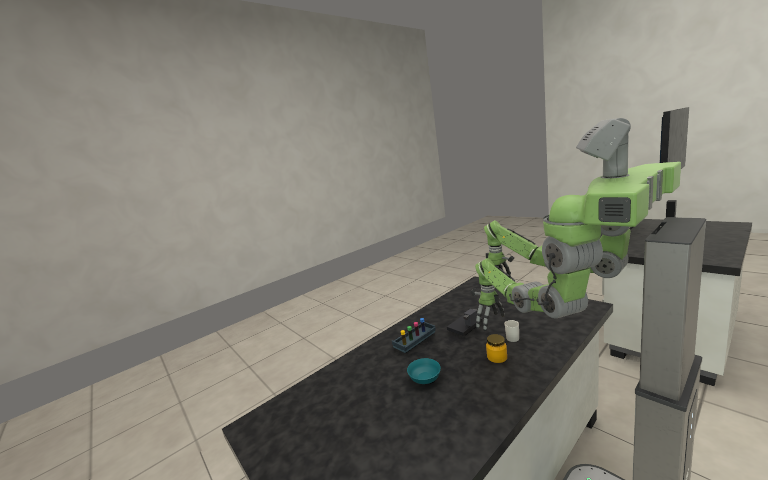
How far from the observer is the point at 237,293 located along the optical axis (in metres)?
5.218

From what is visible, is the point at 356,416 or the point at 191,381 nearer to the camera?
the point at 356,416

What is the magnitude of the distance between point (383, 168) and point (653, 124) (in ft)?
14.687

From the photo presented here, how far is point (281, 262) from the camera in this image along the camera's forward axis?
5.649m

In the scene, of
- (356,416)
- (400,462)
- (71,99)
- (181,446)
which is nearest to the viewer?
(400,462)

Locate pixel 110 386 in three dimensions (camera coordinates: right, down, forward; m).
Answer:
(-2.695, 1.444, 3.271)

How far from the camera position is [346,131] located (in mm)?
6260

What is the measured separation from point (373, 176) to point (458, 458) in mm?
6051

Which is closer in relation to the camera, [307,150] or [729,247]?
[729,247]

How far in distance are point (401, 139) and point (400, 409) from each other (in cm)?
652.0

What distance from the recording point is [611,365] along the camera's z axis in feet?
8.131

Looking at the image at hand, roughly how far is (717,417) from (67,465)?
4267 millimetres

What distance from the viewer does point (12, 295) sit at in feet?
11.958

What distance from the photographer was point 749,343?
2.474 m

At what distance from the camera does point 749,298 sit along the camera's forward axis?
9.904 ft

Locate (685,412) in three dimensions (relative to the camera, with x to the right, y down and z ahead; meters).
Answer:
(0.812, 0.464, 0.893)

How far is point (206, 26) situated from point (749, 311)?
687.7 centimetres

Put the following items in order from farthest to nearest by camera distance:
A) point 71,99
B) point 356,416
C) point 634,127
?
1. point 634,127
2. point 71,99
3. point 356,416

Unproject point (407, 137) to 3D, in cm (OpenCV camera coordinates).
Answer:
(51.7, -225.5, 730.0)

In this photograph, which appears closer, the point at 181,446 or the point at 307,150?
the point at 181,446

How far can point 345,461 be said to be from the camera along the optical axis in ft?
3.766

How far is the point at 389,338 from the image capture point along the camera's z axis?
1.863m

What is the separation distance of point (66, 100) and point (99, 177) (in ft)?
2.896
